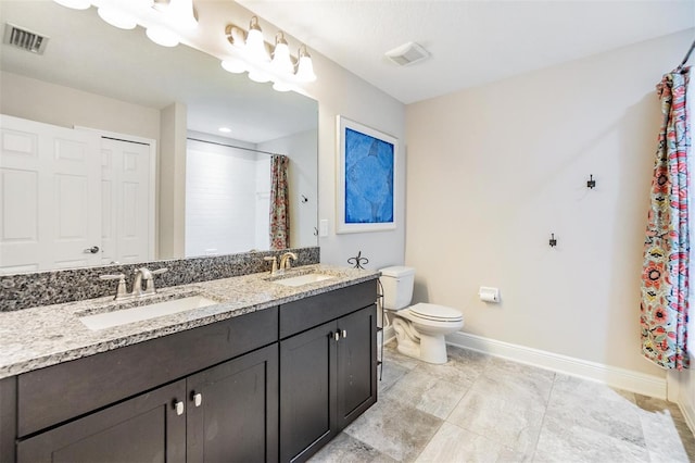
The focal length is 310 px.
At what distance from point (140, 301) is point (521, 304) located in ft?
8.67

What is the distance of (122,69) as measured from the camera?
1358 millimetres

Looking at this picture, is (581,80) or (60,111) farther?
(581,80)

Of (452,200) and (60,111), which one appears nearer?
(60,111)

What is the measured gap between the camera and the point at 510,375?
232 centimetres

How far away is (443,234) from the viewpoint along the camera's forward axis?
2.95 metres

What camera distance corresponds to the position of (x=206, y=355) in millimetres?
1072

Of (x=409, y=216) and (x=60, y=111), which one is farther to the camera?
(x=409, y=216)

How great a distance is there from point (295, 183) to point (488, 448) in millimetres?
1883

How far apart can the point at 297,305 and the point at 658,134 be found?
98.8 inches

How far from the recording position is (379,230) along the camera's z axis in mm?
2826

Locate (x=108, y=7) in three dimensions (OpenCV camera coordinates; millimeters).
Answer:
(-1002, -939, 1295)

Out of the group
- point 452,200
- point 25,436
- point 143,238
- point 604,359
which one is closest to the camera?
point 25,436

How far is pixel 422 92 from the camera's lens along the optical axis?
9.41ft

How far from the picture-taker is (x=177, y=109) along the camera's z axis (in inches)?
61.1

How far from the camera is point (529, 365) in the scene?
249cm

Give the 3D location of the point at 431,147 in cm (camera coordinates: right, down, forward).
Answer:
(82, -82, 300)

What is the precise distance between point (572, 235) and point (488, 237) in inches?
23.6

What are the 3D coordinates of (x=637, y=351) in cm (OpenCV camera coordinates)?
(198, 82, 210)

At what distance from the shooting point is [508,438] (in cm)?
164

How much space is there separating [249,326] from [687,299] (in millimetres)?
2476

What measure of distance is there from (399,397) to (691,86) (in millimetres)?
2530

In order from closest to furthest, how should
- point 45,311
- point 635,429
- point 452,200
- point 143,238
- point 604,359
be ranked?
point 45,311 → point 143,238 → point 635,429 → point 604,359 → point 452,200
